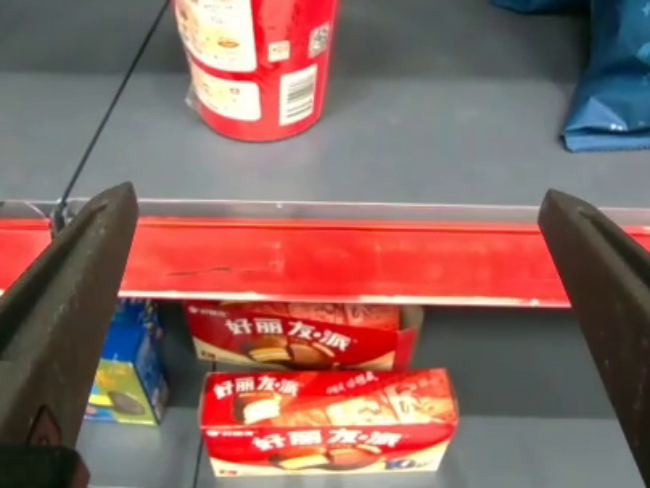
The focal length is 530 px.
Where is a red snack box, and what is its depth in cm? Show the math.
Position in the image: (292, 422)
Edges: (201, 424), (456, 421)
Apparent size = sqrt((456 - 201)^2 + (424 - 421)^2) = 255 px
Actual size ≈ 22.8 cm
Distance = focal length * actual size / apparent size = 530 * 22.8 / 255 = 47.4 cm
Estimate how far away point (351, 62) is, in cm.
35.0
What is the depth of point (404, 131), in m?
0.290
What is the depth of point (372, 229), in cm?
23.7
